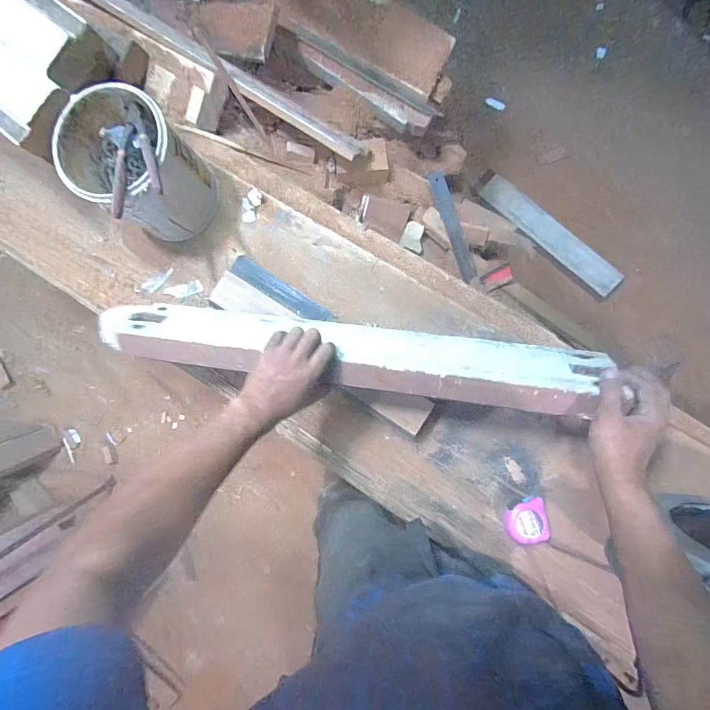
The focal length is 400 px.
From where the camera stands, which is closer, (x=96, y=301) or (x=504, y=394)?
(x=504, y=394)

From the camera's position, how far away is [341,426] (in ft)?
2.36

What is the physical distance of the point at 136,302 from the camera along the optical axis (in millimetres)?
777

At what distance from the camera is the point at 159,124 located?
1.947 ft

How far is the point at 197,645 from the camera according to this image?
4.485ft

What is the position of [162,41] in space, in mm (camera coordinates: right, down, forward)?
(-387, -631, 799)

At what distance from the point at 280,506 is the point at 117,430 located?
644 mm

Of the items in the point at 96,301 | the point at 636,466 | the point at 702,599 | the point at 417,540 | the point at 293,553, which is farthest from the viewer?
the point at 293,553

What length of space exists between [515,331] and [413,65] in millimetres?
615

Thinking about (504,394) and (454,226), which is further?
(454,226)

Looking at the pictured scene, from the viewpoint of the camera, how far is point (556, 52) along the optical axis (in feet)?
5.02

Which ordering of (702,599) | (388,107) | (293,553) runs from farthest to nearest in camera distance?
(293,553) > (388,107) > (702,599)

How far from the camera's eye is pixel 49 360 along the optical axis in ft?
4.73

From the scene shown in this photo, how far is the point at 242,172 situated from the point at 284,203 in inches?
4.33

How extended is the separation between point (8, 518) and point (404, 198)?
1642 mm

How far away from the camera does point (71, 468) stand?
1416 mm

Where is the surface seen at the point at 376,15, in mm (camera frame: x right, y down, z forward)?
(45, -723, 845)

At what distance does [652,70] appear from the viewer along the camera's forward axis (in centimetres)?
155.4

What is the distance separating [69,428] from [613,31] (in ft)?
8.26

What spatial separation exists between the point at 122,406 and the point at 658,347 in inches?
76.03

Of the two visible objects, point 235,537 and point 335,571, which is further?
point 235,537

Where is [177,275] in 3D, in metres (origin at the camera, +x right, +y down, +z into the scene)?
(-0.348, -0.156, 0.776)

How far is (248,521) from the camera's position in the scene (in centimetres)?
137.0
